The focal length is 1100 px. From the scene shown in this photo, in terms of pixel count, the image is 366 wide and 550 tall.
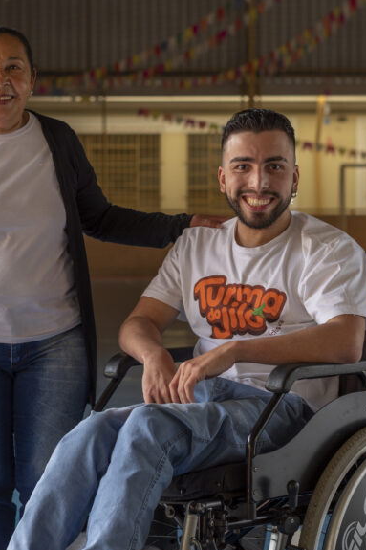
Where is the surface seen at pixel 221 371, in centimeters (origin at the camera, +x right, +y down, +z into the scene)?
(8, 21, 239)

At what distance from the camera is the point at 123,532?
2065 millimetres

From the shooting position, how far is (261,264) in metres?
2.59

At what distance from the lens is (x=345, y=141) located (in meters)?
20.6

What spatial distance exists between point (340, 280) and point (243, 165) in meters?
0.36

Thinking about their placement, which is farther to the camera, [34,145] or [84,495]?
[34,145]

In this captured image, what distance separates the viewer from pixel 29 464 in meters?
2.77

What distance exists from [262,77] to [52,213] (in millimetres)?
17264

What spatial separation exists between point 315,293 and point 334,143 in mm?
18421

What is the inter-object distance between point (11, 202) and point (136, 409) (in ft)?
2.39

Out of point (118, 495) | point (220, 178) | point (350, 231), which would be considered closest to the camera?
point (118, 495)

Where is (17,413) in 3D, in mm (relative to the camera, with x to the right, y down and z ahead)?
(-415, 348, 2777)

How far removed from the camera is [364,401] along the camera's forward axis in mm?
2500

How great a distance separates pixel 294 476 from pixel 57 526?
1.67 ft

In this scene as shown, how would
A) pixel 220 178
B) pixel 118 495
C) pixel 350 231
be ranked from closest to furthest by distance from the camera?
pixel 118 495, pixel 220 178, pixel 350 231

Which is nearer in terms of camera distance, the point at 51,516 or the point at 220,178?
the point at 51,516

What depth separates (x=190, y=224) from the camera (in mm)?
2845

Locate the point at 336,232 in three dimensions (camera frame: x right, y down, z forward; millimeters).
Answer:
(365, -100, 2596)

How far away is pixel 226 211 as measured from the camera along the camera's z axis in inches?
828

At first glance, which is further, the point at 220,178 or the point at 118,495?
the point at 220,178

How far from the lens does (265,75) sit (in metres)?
19.6

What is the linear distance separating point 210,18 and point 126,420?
50.1ft

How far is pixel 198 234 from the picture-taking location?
2.71 meters
